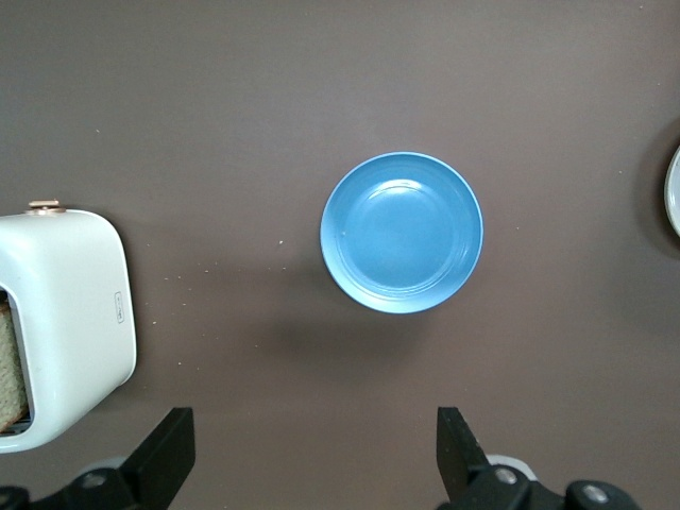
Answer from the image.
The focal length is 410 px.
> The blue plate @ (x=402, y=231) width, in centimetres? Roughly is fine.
It measures about 20 cm.
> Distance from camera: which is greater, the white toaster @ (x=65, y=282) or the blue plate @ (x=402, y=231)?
The blue plate is farther.
